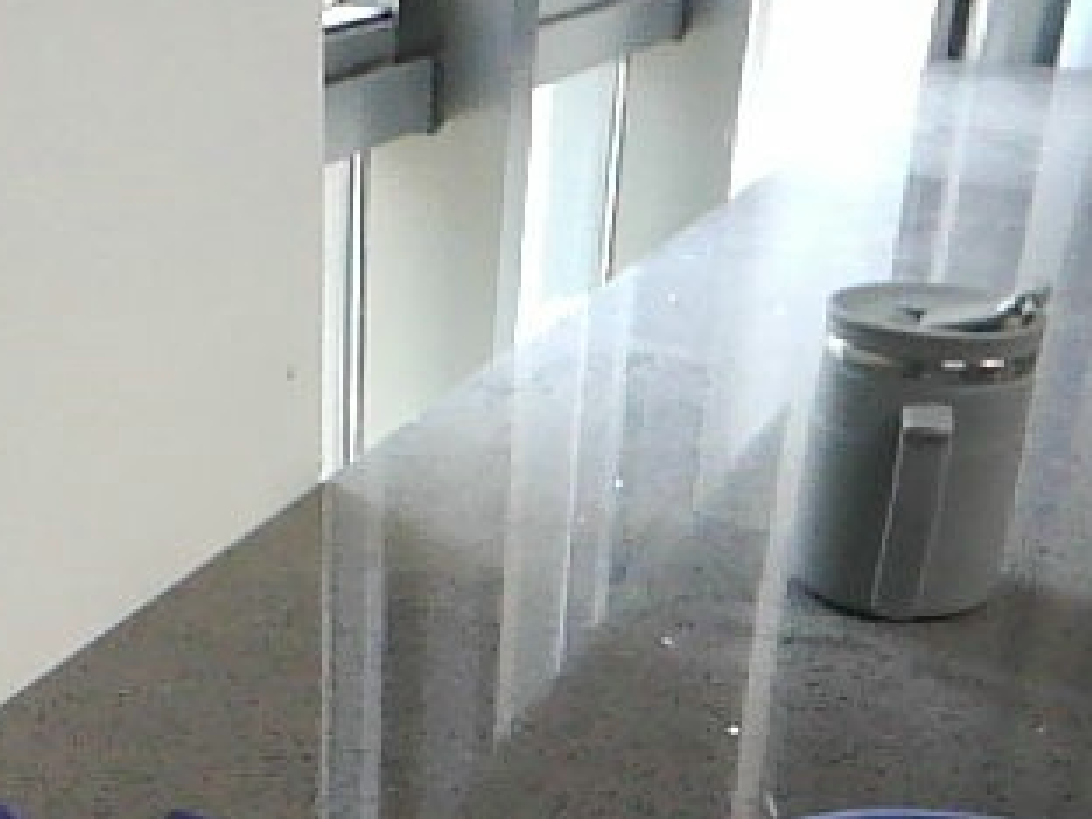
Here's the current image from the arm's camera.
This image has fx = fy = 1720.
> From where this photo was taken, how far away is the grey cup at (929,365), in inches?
It's about 26.5 in away.
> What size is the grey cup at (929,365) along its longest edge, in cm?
I'd say 13.9 cm.
